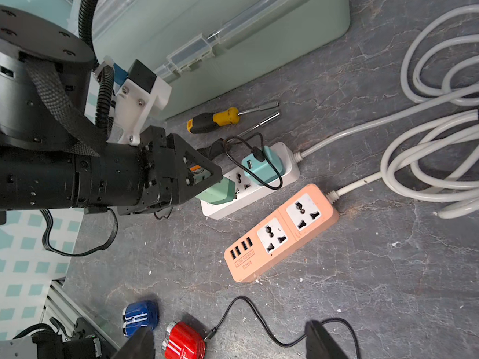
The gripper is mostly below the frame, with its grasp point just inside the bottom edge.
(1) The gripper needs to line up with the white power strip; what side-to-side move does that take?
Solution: 4 centimeters right
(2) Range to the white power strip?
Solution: ~36 centimeters
